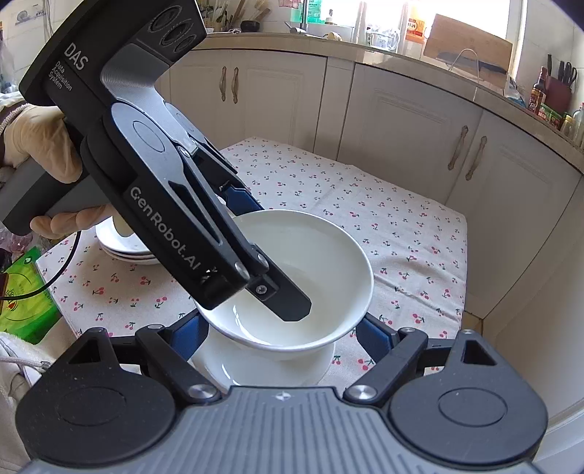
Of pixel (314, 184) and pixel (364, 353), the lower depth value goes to pixel (364, 353).
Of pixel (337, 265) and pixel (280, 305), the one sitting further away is pixel (337, 265).
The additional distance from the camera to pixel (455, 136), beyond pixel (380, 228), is sixteen centimetres.
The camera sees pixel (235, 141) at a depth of one hundred one centimetres.
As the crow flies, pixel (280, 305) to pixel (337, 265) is six centimetres.
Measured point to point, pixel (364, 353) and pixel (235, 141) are ninety-seven centimetres apart.
